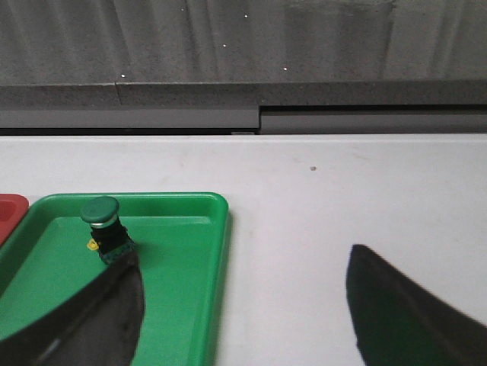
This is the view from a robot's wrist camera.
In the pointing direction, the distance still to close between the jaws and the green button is 24.9 cm.
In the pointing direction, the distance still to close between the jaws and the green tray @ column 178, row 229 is 31.4 cm.
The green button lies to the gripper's left.
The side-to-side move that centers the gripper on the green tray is 8.1 cm left.
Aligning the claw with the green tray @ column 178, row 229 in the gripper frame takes 8.1 cm left and 15.5 cm down.
